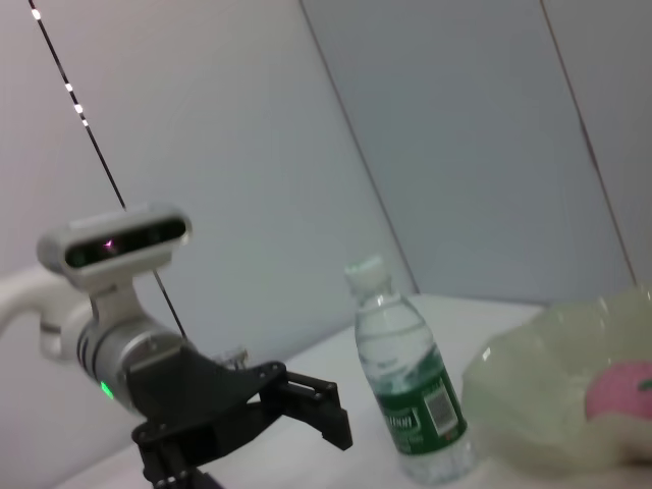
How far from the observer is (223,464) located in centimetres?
65.2

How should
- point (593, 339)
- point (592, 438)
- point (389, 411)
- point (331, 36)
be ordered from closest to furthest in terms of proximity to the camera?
point (592, 438)
point (389, 411)
point (593, 339)
point (331, 36)

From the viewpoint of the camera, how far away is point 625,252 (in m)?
0.604

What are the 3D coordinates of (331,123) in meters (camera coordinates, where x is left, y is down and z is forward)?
(0.002, -0.185, 0.935)

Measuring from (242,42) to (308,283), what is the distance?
0.364 meters

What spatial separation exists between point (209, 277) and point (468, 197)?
0.381 m

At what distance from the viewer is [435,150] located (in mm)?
787

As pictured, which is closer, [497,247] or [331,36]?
[497,247]

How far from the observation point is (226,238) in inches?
35.17

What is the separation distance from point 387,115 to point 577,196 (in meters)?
0.307

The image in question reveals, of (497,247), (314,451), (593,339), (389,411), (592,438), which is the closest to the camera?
(592,438)

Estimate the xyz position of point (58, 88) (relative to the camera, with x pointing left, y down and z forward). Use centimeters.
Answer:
(35.6, -20.5, 80.9)

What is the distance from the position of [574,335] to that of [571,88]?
0.229 metres

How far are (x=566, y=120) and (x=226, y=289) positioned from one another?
1.699 ft

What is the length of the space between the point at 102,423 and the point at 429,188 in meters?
0.544

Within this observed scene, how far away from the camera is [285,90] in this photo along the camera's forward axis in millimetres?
910

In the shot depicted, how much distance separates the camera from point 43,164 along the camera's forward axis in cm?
80.5

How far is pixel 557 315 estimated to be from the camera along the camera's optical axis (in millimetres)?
547

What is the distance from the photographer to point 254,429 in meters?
0.358

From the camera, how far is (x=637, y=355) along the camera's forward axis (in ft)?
1.689

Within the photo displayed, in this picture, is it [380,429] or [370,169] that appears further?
[370,169]

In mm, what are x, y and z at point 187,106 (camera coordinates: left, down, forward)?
(203, -195, 866)
